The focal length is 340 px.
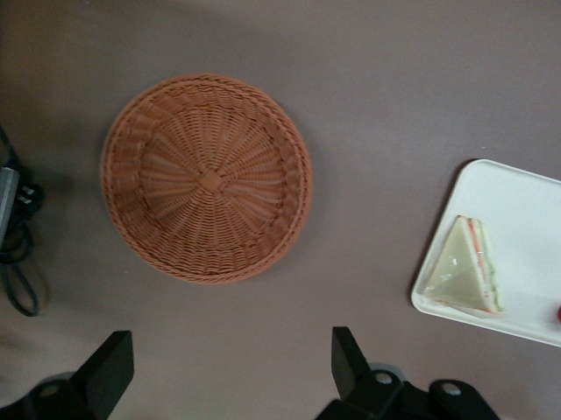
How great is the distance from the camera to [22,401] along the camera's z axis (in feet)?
0.309

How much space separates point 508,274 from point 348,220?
0.288 metres

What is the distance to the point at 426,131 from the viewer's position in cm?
50.7

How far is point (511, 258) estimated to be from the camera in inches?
21.87

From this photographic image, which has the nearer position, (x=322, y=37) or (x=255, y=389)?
(x=322, y=37)

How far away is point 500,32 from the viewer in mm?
474

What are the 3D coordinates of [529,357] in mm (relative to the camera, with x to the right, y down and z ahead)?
(438, 254, 600)

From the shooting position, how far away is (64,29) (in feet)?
1.547

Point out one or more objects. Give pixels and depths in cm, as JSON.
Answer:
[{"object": "tray", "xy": [526, 220], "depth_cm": 54.0}]

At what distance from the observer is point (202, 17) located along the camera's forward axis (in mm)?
468

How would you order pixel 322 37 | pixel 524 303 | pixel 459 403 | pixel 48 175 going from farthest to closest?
pixel 524 303, pixel 48 175, pixel 322 37, pixel 459 403

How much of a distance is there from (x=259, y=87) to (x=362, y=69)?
0.495 ft

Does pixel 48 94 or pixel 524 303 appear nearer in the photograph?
pixel 48 94

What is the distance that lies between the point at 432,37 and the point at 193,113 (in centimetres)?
35.5

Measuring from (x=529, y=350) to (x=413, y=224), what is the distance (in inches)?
12.79

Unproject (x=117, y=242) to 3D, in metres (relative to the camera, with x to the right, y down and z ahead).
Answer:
(-0.266, 0.046, 0.546)

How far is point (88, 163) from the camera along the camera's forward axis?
51.6cm

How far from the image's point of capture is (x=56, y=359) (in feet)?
1.961
